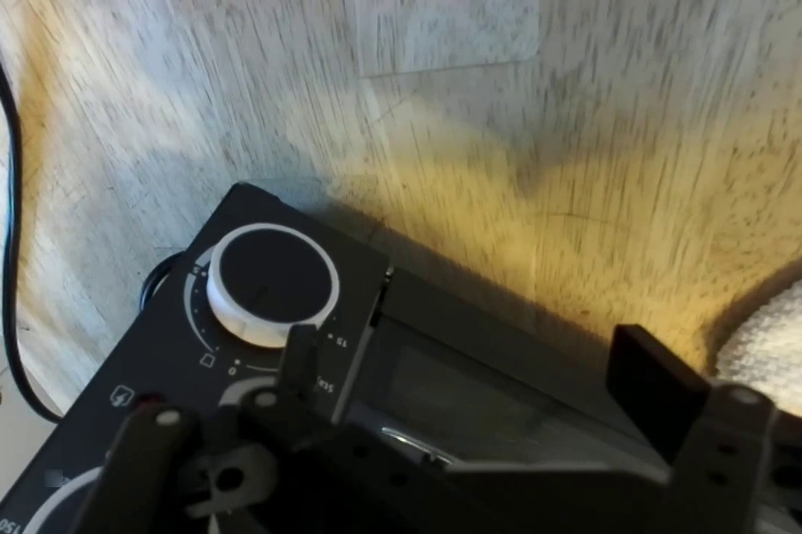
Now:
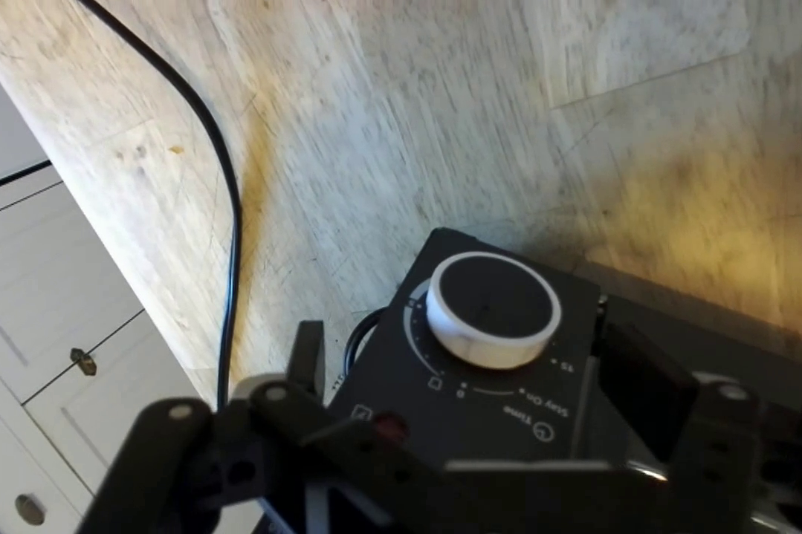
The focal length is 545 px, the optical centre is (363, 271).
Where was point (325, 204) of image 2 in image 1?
[122, 132]
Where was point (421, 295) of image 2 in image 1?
[206, 264]
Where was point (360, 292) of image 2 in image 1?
[163, 228]
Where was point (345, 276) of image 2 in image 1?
[146, 210]
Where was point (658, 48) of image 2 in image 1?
[462, 39]
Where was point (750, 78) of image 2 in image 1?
[535, 86]
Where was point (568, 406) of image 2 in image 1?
[335, 382]
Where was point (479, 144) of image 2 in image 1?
[289, 98]
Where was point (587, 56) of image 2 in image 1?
[398, 30]
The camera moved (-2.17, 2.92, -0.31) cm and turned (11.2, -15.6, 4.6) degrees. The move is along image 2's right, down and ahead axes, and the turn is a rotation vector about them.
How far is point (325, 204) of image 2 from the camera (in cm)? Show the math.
Same point in image 1: (122, 132)
Lens distortion: small
Without the rotation = (122, 132) rotated by (-11.2, 15.6, -4.6) degrees = (283, 260)
Shift in y = 260 - 204 = 56 px
Pixels from centre = 260 - 271 = -11 px
Depth = (focal length * move down - pixels from centre * move ahead) / shift = (545 * 2.92 - (-11) * (-0.31)) / 56 = (1591.4 - 3.41) / 56 = 1587.99 / 56 = 28.4 cm
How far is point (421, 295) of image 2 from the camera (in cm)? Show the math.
Same point in image 1: (206, 264)
Lens distortion: small
Without the rotation = (206, 264) rotated by (-11.2, 15.6, -4.6) degrees = (362, 377)
Shift in y = 377 - 295 = 82 px
Pixels from centre = 377 - 271 = 106 px
Depth = (focal length * move down - pixels from centre * move ahead) / shift = (545 * 2.92 - 106 * (-0.31)) / 82 = (1591.4 - (-32.86)) / 82 = 1624.26 / 82 = 19.8 cm
